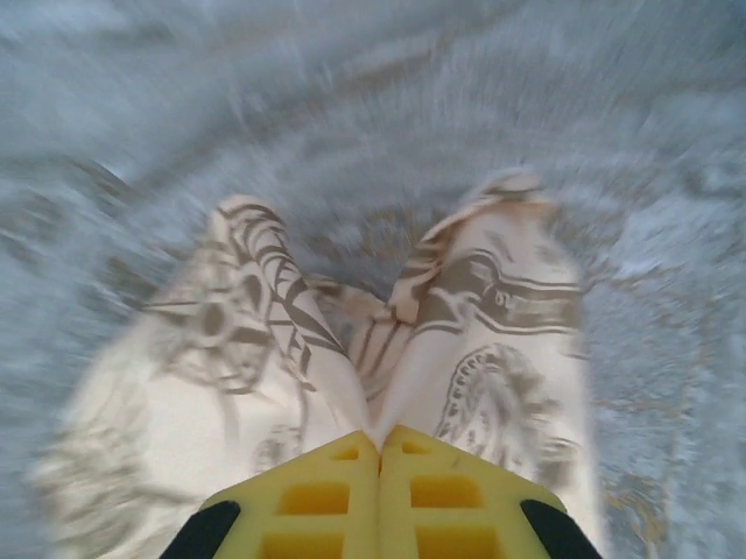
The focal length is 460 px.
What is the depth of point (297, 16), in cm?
23.9
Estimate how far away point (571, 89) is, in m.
0.21
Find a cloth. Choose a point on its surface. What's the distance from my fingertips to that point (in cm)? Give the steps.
Where the fingertips would meet: pixel (379, 452), depth ≈ 9.3 cm
Cloth: pixel (234, 375), depth ≈ 22.8 cm
Ahead = object depth - fingertip depth = 22.8 - 9.3 = 13.5 cm
Right of the fingertips ≈ -7.1 cm
Down from the fingertips ≈ 1.3 cm
Distance = sqrt(ahead^2 + right^2 + down^2) = sqrt(13.5^2 + (-7.1)^2 + 1.3^2) = 15.3 cm
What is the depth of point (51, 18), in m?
0.27
